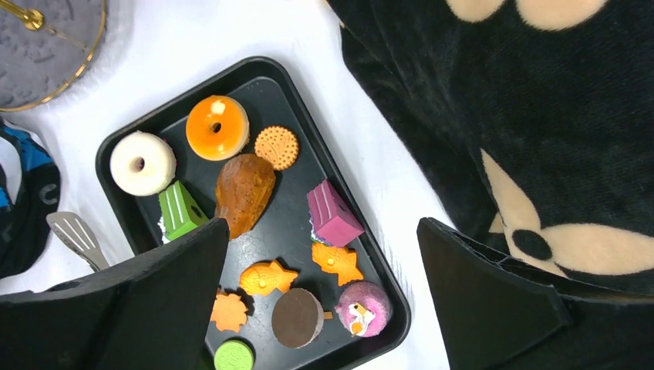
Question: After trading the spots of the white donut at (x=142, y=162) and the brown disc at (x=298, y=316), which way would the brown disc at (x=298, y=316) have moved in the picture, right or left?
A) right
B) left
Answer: B

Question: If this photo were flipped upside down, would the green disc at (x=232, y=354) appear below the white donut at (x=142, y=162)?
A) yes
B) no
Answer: B

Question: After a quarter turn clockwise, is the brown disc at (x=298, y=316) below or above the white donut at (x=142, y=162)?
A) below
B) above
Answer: A

